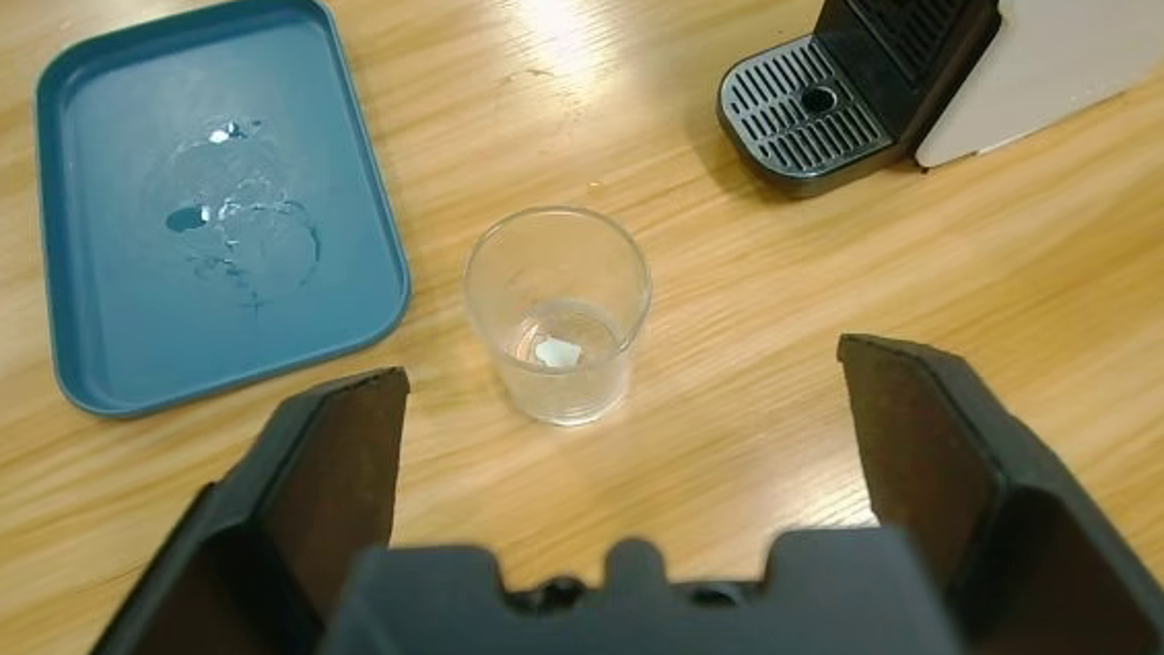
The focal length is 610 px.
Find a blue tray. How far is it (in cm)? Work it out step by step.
Position in the image: (225, 252)
Edges: (45, 246), (372, 152)
Apparent size = √((372 - 45)² + (246 - 152)²) = 340 px
True size ≈ 17.2 cm
Depth = focal length × true size / apparent size = 610 × 17.2 / 340 = 30.9 cm
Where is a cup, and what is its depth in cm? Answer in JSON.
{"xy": [555, 285], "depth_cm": 31.9}
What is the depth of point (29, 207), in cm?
32.2
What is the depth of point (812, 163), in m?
0.322
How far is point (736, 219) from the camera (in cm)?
34.0
